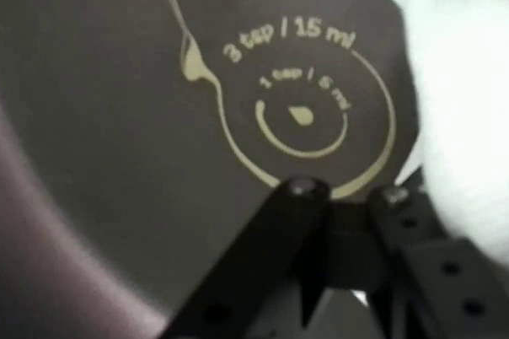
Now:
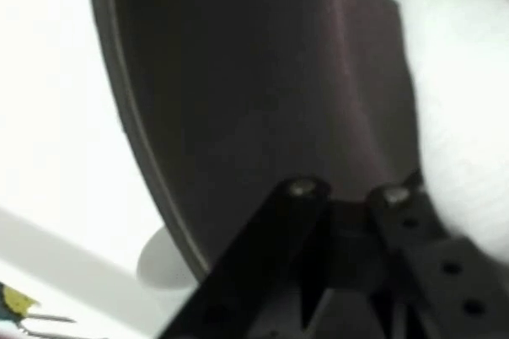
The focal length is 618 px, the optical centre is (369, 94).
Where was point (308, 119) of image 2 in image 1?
out of view
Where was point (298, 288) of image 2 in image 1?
on the gripper
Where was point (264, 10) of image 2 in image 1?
out of view
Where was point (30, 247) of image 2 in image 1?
out of view
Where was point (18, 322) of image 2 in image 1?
out of view
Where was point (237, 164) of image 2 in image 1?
out of view
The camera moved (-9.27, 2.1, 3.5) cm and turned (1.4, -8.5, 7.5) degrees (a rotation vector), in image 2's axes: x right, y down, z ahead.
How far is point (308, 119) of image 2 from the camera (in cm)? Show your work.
In image 1: out of view, so can't triangulate
Depth by eye ≈ 20.3 cm
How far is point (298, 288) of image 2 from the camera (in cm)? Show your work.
In image 1: it moves with the camera, so can't triangulate
Depth by eye ≈ 10.8 cm
